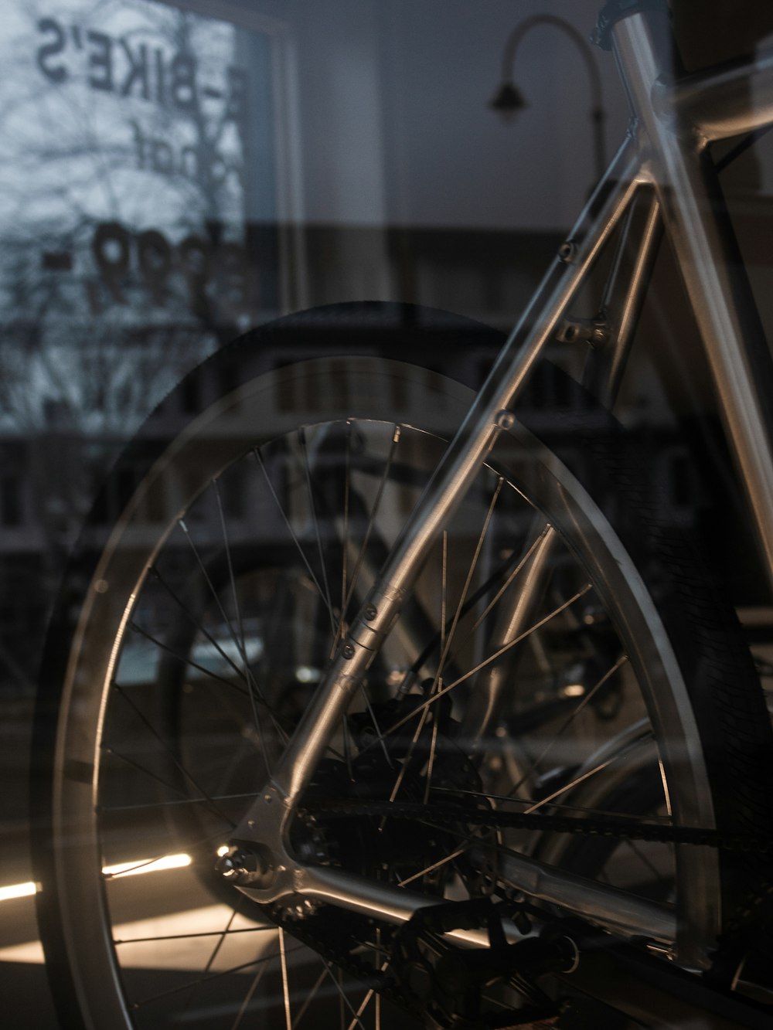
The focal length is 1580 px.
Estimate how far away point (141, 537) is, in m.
1.114
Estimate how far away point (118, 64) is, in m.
1.500
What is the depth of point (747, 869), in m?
0.888
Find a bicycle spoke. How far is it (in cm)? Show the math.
Position in the image: (241, 630)
Endpoints: (215, 481), (268, 773)
Size in the image = sqrt((268 - 215)^2 + (773 - 481)^2) = 297 px
Physical size ≈ 21.0 cm
Depth = focal length * physical size / size in the image = 1580 * 21.0 / 297 = 111.7 cm
